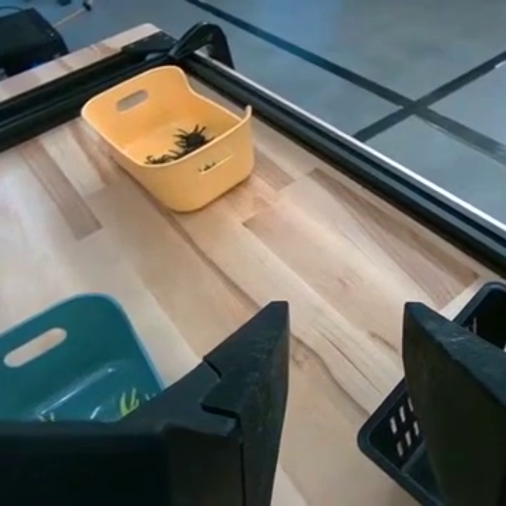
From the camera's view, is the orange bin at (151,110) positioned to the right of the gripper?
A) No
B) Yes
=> A
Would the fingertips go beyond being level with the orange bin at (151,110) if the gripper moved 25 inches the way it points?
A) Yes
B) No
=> A
